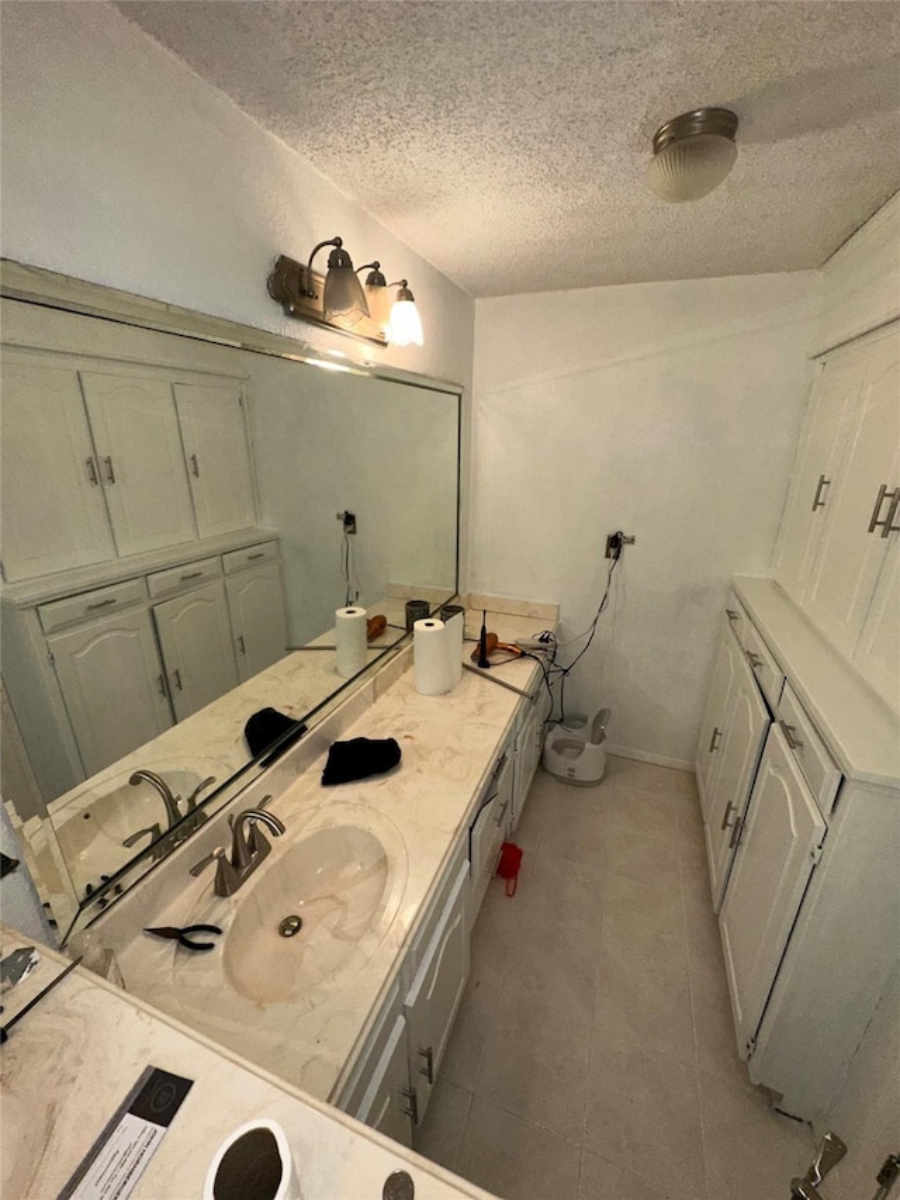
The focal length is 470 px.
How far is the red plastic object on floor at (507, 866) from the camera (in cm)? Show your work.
Endpoints: (517, 844), (506, 896)
Actual size ~ 20.6 cm
Apparent size = sqrt((517 - 506)**2 + (896 - 844)**2) = 53 px
Distance from the camera = focal length * actual size / apparent size = 470 * 20.6 / 53 = 182.7 cm
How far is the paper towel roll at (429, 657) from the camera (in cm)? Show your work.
Endpoints: (430, 618), (432, 696)
Actual size ~ 27.4 cm
Apparent size = sqrt((432 - 430)**2 + (696 - 618)**2) = 78 px
Distance from the camera = focal length * actual size / apparent size = 470 * 27.4 / 78 = 165.1 cm
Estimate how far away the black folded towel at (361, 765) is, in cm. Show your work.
Endpoints: (322, 770), (401, 756)
Actual size ~ 22.0 cm
Apparent size = sqrt((401 - 322)**2 + (770 - 756)**2) = 80 px
Distance from the camera = focal length * actual size / apparent size = 470 * 22.0 / 80 = 129.2 cm
